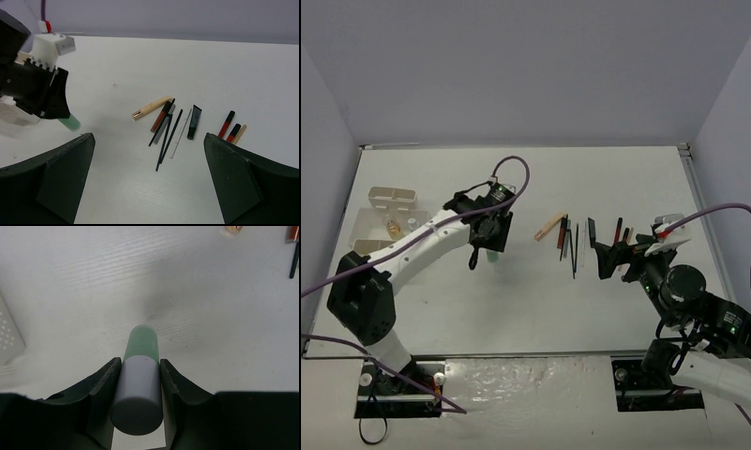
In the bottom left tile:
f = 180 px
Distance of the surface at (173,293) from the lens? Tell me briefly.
The depth is 24 centimetres.
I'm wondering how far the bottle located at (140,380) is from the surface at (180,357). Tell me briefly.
About 17 centimetres apart.
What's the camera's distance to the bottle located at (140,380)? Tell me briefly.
The bottle located at (140,380) sits about 11 centimetres away.
